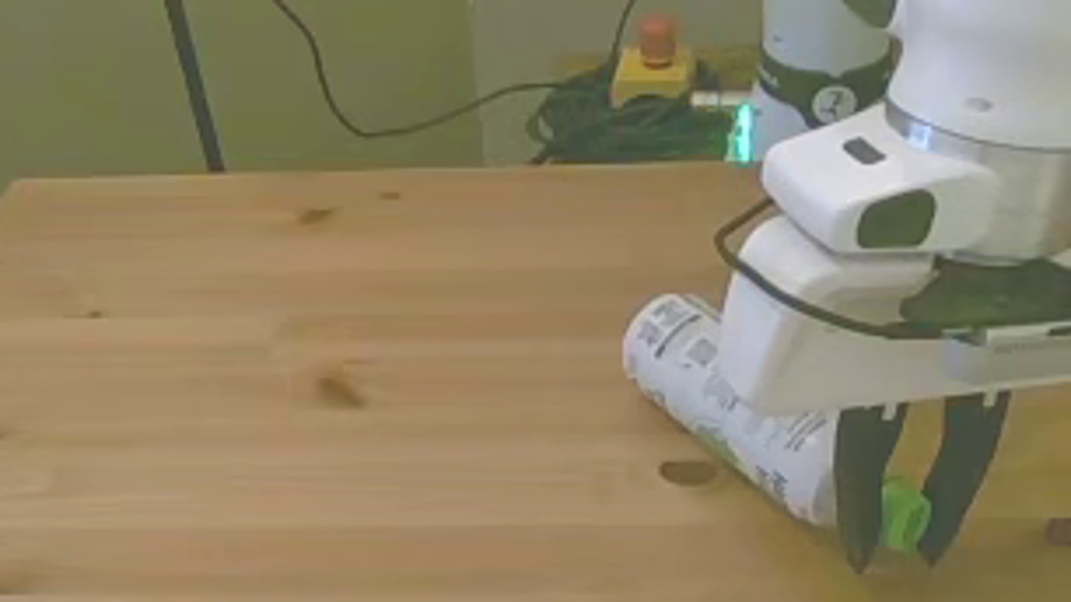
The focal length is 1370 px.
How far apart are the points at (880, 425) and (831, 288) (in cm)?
9.0
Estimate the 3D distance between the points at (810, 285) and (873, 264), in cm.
2.6
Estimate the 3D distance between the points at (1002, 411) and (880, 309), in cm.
10.0
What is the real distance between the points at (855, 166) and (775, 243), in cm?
4.4
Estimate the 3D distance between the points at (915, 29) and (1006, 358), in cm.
15.4
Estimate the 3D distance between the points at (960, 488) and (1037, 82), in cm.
20.9
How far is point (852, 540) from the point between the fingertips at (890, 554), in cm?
2.9
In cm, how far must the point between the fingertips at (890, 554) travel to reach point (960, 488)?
4.9
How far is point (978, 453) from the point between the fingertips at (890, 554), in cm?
6.7
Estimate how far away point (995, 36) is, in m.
0.49
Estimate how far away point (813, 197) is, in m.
0.52
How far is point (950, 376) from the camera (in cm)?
58.1
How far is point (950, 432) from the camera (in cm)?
62.0
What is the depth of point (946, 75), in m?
0.51
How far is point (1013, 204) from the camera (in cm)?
51.9
